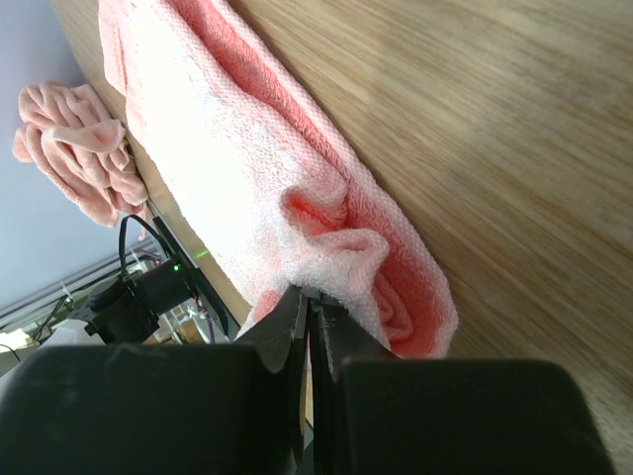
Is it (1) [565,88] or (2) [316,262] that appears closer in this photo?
(1) [565,88]

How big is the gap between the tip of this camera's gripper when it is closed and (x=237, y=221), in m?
0.04

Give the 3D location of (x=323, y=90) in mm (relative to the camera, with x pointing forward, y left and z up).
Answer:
(106, -2, 40)

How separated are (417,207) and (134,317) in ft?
1.55

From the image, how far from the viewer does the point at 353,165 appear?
0.356 feet

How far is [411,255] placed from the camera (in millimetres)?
106

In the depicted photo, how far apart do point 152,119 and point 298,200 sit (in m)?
0.12

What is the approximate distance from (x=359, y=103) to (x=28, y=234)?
2.588 ft

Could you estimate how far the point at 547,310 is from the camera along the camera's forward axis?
3.17 inches

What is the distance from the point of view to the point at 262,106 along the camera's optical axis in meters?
0.12

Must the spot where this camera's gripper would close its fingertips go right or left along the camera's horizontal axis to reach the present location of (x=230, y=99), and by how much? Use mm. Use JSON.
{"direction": "left", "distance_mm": 27}

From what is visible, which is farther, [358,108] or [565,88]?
[358,108]

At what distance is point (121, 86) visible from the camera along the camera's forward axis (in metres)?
0.22

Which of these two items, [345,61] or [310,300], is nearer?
[345,61]

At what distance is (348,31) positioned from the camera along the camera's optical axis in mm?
88

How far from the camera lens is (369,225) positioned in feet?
0.38

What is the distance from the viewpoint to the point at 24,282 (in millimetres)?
740

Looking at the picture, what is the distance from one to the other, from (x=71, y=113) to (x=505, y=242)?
54.4 centimetres

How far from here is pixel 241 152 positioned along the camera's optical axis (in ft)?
0.45

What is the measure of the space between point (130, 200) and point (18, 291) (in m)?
0.40

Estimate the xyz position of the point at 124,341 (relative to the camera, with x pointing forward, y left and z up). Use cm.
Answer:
(46.7, 23.5, -12.7)

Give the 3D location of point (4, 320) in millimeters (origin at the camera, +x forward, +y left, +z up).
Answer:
(740, 605, -160)

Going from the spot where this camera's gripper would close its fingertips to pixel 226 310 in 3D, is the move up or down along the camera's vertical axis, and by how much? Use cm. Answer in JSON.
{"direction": "down", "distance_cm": 7.3}

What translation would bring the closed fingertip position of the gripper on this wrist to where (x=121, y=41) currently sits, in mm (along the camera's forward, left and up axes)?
(46, 98, 118)

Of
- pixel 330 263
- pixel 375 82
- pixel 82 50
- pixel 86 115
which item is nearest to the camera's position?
pixel 375 82

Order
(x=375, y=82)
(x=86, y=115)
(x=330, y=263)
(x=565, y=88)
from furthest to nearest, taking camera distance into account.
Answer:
(x=86, y=115) > (x=330, y=263) > (x=375, y=82) > (x=565, y=88)

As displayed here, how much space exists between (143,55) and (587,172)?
0.597 feet
